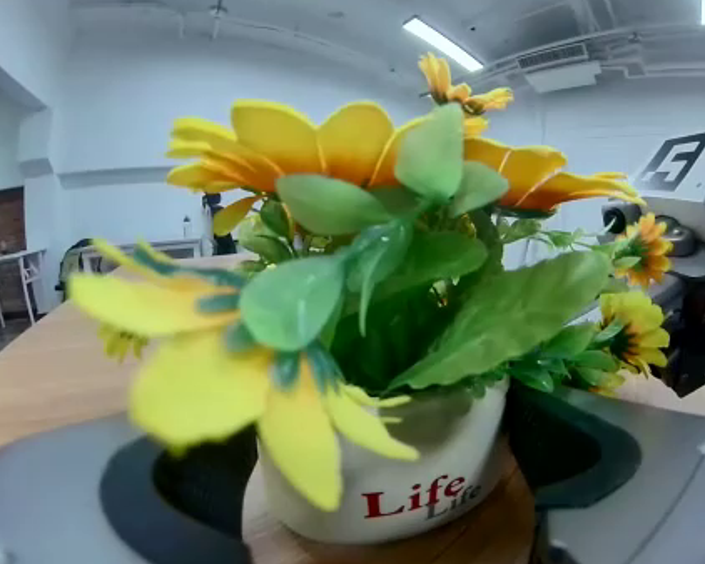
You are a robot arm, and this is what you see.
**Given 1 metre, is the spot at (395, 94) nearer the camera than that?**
nope

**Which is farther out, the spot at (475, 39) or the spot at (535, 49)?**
The spot at (475, 39), it's more distant.

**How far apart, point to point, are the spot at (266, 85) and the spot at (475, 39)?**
That's roughly 2.81 metres.

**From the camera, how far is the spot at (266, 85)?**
It's roughly 2.52 metres from the lens.

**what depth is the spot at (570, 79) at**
About 1.91 metres from the camera.

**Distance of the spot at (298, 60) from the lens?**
The camera is 2.58 metres from the spot at (298, 60).

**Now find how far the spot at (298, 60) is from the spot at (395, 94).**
~1.64 metres

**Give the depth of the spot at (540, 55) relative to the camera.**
Estimated at 1.86 metres.

